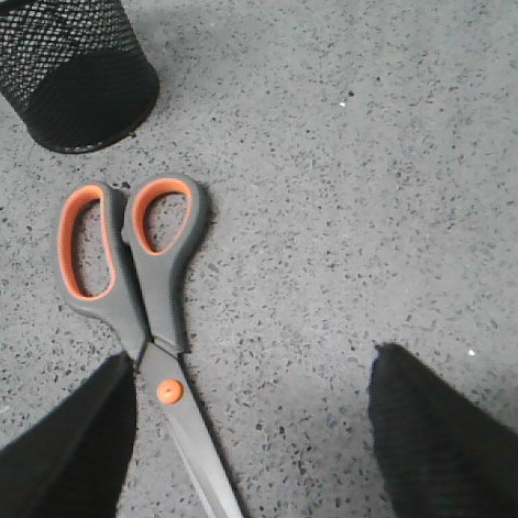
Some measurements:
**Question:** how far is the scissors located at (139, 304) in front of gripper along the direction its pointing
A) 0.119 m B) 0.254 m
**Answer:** A) 0.119 m

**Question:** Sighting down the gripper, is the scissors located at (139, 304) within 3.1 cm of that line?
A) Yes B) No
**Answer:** B) No

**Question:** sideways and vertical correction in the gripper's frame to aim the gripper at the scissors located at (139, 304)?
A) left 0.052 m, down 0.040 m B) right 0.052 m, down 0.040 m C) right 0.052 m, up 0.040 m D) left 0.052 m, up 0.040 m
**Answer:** A) left 0.052 m, down 0.040 m

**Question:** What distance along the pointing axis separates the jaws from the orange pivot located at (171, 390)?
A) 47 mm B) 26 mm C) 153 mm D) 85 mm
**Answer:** D) 85 mm

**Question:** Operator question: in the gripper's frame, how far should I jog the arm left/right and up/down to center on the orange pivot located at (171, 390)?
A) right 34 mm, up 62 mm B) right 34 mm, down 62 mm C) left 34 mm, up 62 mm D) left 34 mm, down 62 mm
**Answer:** D) left 34 mm, down 62 mm

